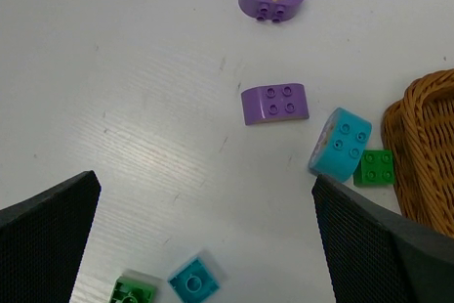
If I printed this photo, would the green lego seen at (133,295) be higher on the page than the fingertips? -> No.
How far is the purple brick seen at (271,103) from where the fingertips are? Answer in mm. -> 213 millimeters.
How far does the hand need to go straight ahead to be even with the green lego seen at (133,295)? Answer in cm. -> 1.3 centimeters.
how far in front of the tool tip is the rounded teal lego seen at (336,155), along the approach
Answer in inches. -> 4.5 inches.
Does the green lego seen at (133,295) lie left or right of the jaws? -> Left.
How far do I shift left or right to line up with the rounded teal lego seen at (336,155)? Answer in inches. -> Right by 4.1 inches.
